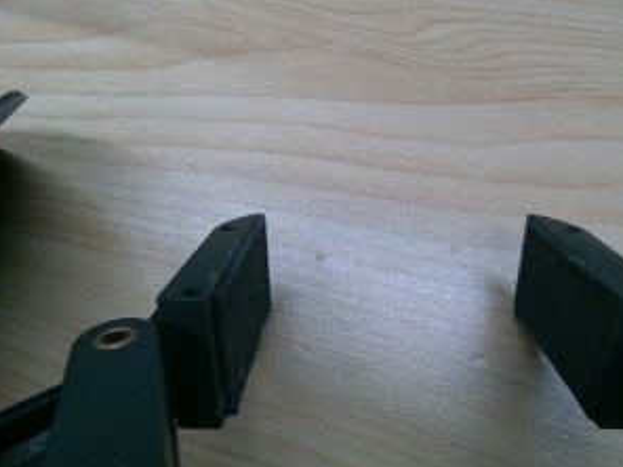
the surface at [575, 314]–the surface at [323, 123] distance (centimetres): 8.9
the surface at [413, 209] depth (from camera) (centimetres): 11.8
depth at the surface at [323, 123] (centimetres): 13.6
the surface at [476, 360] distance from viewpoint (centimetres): 9.8
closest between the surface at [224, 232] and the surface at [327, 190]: surface at [224, 232]
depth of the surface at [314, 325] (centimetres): 10.6
